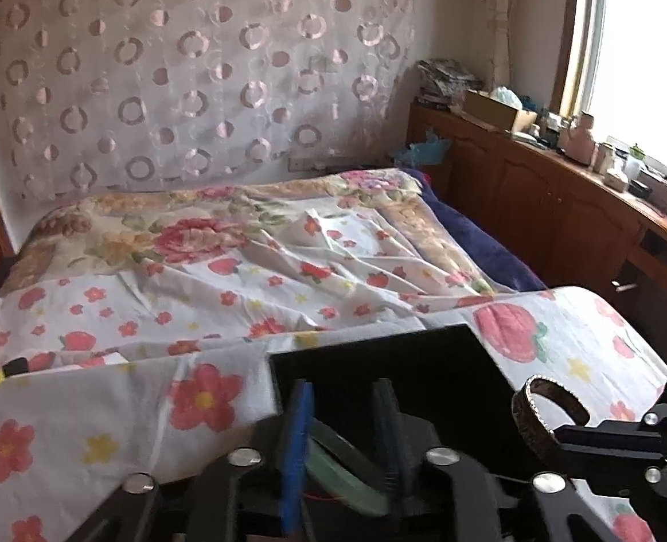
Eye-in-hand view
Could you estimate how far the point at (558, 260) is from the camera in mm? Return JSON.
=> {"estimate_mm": 1273}
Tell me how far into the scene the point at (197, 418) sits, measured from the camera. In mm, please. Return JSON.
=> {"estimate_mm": 205}
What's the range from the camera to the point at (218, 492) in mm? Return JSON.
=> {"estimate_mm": 62}
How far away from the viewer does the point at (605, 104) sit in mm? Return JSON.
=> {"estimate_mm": 1312}
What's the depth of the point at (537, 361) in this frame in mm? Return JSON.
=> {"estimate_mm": 267}
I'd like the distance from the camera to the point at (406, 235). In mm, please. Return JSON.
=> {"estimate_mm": 991}
